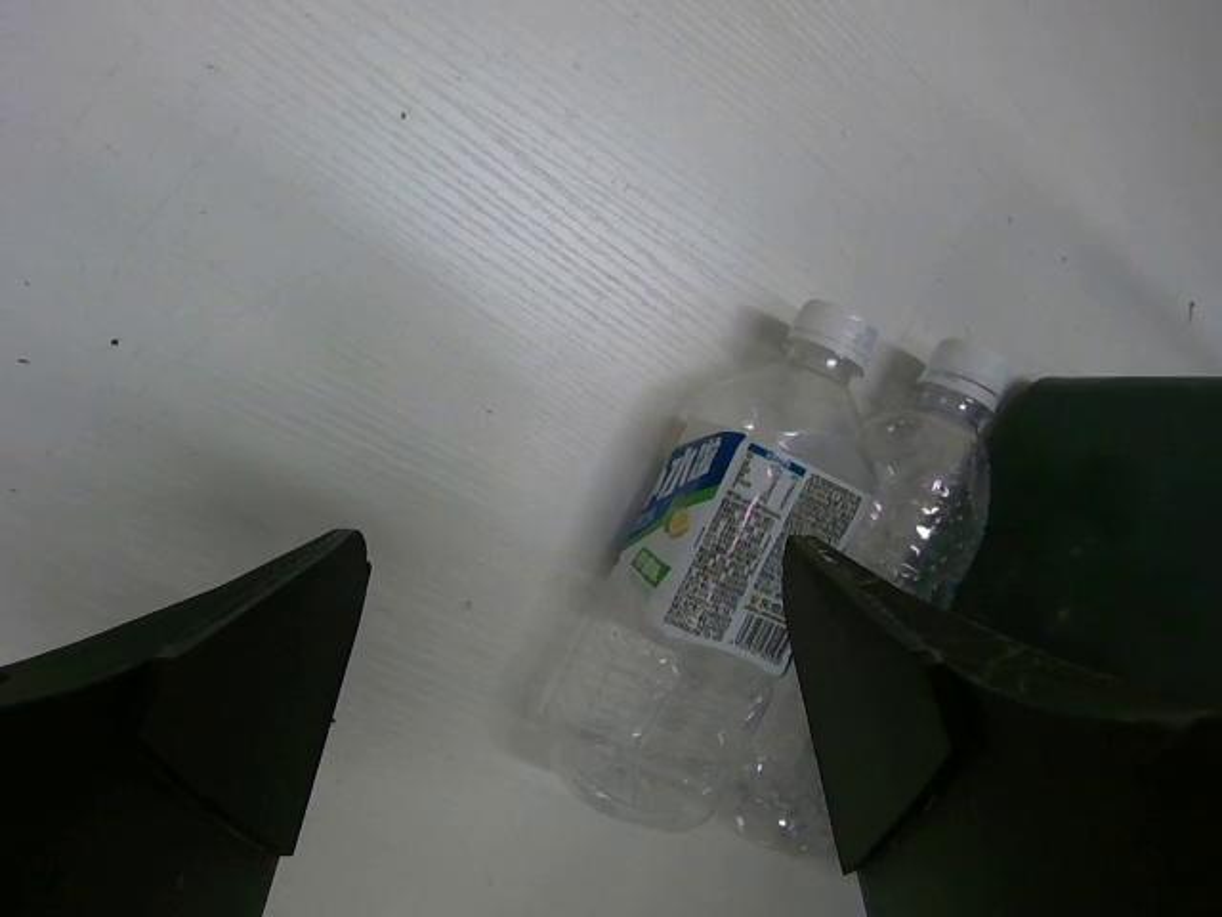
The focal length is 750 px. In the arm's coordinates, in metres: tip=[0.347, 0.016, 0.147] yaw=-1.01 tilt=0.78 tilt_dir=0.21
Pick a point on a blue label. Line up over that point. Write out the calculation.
Blue label: pixel (694, 472)
Where the gripper would land: (463, 453)
Gap right in the image ≈ 0.072 m
Gap up in the image ≈ -0.003 m
Image right, in the arm's axes = (cos(yaw), sin(yaw)) = (cos(-1.01), sin(-1.01)) = (0.532, -0.847)
Image up, in the arm's axes = (-sin(yaw), cos(yaw)) = (0.847, 0.532)
Move = gap right × image right + gap up × image up = 0.072 × (0.532, -0.847) + (-0.003) × (0.847, 0.532) = (0.036, -0.063) m
New position = tip + move = (0.347, 0.016) + (0.036, -0.063) = (0.383, -0.047) m
Length of the move = √(0.036² + (-0.063)²) = 0.073 m
Lined up before the move (within 0.02 m)? 0.073 ≥ 0.02, so no
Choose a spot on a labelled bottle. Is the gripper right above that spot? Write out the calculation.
Labelled bottle: pixel (663, 692)
Where the gripper would land: (463, 453)
Gap right in the image ≈ 0.060 m
Gap up in the image ≈ -0.080 m
Image right, in the arm's axes = (cos(yaw), sin(yaw)) = (cos(-1.01), sin(-1.01)) = (0.532, -0.847)
Image up, in the arm's axes = (-sin(yaw), cos(yaw)) = (0.847, 0.532)
Move = gap right × image right + gap up × image up = 0.060 × (0.532, -0.847) + (-0.080) × (0.847, 0.532) = (-0.036, -0.093) m
New position = tip + move = (0.347, 0.016) + (-0.036, -0.093) = (0.311, -0.077) m
Length of the move = √((-0.036)² + (-0.093)²) = 0.100 m
Lined up (within 0.02 m)? 0.100 ≥ 0.02, so no
